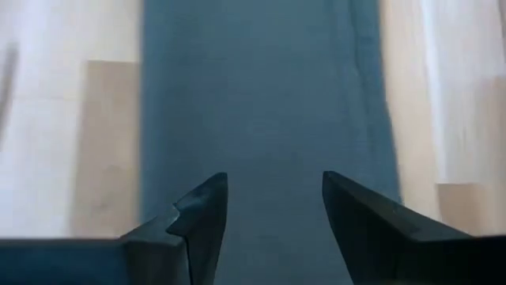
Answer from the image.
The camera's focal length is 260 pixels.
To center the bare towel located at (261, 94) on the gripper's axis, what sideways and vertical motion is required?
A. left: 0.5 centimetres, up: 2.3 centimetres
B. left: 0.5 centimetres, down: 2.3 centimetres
A
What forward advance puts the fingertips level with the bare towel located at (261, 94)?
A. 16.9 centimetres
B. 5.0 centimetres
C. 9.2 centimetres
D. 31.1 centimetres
C
